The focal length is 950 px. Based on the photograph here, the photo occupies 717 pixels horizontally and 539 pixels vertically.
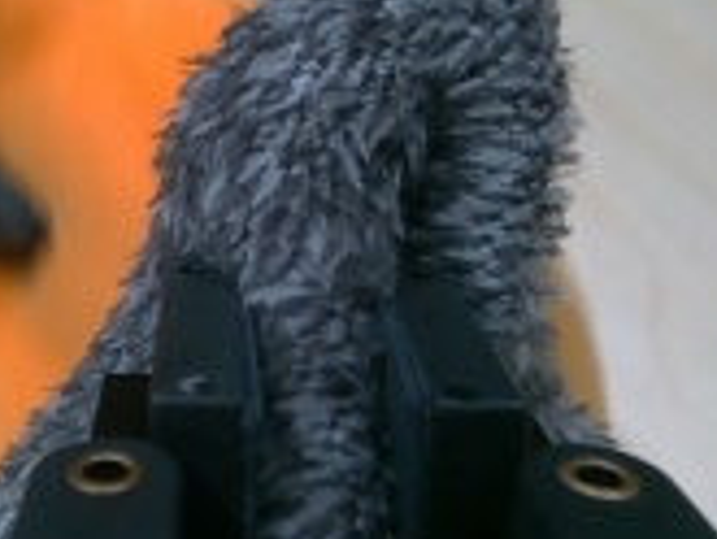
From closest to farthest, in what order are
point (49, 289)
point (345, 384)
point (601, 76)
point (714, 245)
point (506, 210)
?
point (345, 384) < point (506, 210) < point (49, 289) < point (714, 245) < point (601, 76)

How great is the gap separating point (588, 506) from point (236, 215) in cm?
4.6

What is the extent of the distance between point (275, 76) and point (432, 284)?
1.19 inches

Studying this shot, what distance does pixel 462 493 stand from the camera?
0.252ft

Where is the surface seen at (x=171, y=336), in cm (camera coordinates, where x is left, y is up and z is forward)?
(1.7, -0.6, 8.2)

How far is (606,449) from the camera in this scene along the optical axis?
3.08 inches

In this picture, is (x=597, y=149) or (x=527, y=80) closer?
(x=527, y=80)

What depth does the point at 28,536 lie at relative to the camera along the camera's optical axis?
0.198 ft

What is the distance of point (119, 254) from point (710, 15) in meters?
0.243

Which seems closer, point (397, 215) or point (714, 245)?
point (397, 215)

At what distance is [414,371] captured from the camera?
0.080m

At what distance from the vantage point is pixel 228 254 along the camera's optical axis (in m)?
0.096

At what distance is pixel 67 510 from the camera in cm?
6.3

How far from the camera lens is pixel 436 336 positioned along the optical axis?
0.281ft

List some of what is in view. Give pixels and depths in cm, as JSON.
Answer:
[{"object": "grey cloth", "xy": [358, 123], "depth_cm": 10.1}]

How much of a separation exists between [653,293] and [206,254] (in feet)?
0.585

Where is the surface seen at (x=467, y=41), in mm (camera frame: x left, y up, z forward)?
(-13, 28, 118)

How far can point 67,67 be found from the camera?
0.487 feet
